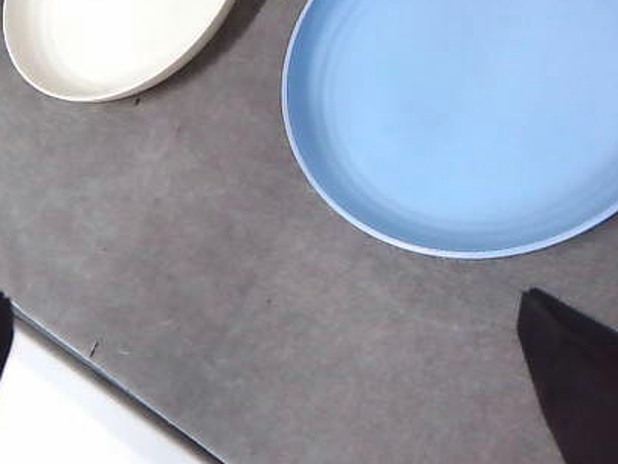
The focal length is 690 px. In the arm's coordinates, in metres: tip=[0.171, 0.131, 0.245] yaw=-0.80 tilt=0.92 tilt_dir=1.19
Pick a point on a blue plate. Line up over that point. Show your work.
Blue plate: at (495, 64)
Going straight down, the gripper lands at: (503, 411)
Offset right in the picture ≈ 0.021 m
Offset up in the picture ≈ 0.164 m
Picture right, in the arm's axes = (cos(yaw), sin(yaw)) = (cos(-0.80), sin(-0.80)) = (0.697, -0.717)
Picture up, in the arm's axes = (-sin(yaw), cos(yaw)) = (0.717, 0.697)
Move = offset right × picture right + offset up × picture up = 0.021 × (0.697, -0.717) + 0.164 × (0.717, 0.697) = (0.132, 0.099) m
Target = tip + move = (0.171, 0.131) + (0.132, 0.099) = (0.303, 0.230) m
Length of the move = √(0.132² + 0.099²) = 0.165 m
Lined up before the move (within 0.02 m)? 0.165 ≥ 0.02, so no
